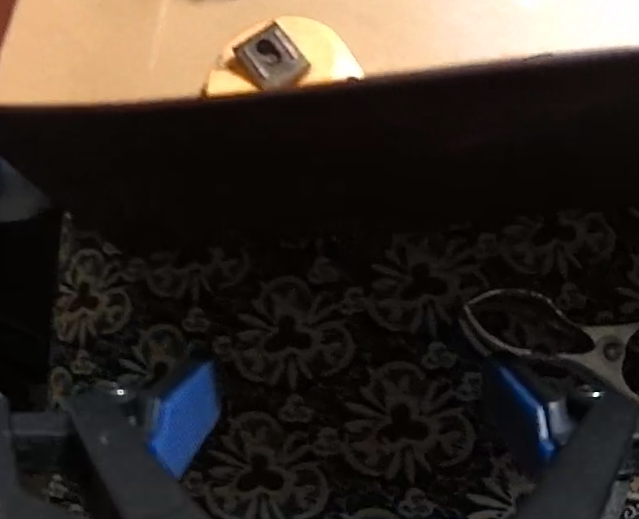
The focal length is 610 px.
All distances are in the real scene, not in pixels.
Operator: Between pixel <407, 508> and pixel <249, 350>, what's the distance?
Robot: About 3.0 in
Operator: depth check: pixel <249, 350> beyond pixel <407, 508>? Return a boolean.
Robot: True
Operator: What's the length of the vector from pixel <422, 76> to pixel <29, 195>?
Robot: About 9.7 in
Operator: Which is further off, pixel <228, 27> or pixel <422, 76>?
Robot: Pixel <228, 27>
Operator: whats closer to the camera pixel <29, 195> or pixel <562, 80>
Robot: Pixel <562, 80>
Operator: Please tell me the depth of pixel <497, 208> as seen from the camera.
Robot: About 7.5 in
